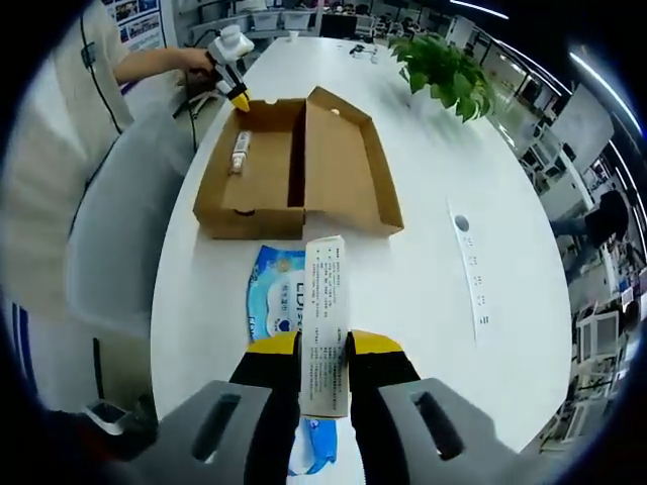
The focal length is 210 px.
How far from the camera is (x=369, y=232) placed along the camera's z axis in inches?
14.04

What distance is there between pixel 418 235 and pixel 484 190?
31.6cm

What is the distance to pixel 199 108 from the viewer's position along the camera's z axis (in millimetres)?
1607

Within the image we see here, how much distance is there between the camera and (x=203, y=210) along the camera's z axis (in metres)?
0.246

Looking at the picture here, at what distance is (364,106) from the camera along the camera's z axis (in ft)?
1.797

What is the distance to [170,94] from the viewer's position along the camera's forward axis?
53.84 inches

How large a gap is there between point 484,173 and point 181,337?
833 millimetres

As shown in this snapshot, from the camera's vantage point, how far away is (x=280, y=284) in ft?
0.879

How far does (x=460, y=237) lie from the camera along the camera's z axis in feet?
1.235

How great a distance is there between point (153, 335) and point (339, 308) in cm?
33.1

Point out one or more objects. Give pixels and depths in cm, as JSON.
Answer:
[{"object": "long white table", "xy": [425, 273], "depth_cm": 33.5}]

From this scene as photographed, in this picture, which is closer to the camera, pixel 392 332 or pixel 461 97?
pixel 392 332

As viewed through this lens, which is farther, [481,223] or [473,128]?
[473,128]

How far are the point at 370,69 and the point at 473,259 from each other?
3.055 feet

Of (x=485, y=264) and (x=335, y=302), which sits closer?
(x=335, y=302)

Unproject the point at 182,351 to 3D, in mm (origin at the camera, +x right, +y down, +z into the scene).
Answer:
(-216, 171, 236)

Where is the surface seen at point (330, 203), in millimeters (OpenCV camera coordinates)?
(8, -49, 293)

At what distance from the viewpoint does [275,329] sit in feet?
0.798
